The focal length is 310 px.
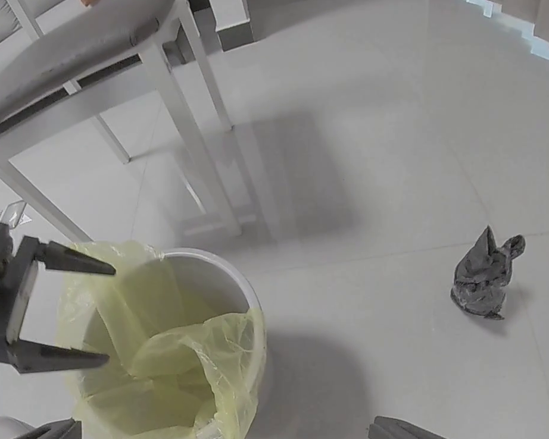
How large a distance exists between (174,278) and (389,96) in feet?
2.611

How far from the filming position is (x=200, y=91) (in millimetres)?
1062

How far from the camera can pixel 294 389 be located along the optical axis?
1.491ft

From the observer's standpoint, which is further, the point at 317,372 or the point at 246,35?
the point at 246,35

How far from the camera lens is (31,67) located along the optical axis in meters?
0.346

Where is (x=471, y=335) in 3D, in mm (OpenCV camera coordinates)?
(340, 179, 461)

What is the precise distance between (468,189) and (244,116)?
62.1cm

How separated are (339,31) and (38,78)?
116.7 cm

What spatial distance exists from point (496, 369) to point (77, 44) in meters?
0.764

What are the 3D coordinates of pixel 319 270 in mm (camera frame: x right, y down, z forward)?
(85, 93, 578)

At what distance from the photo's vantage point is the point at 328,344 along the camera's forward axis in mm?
492

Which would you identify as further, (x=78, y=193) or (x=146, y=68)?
(x=78, y=193)

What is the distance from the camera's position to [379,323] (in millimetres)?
500

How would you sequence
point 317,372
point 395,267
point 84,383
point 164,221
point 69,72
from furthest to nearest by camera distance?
1. point 164,221
2. point 395,267
3. point 317,372
4. point 69,72
5. point 84,383

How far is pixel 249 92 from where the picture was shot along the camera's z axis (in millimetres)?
993

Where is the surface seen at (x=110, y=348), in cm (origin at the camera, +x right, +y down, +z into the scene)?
(-19.9, 15.5, 32.0)

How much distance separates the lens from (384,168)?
2.307 ft

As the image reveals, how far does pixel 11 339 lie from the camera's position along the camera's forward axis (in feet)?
0.520

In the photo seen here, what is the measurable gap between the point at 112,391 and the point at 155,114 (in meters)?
0.985

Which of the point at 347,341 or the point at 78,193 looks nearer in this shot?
the point at 347,341

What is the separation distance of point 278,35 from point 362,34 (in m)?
0.340

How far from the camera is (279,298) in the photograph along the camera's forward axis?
1.824 feet

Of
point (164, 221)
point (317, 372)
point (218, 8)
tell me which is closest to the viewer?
point (317, 372)
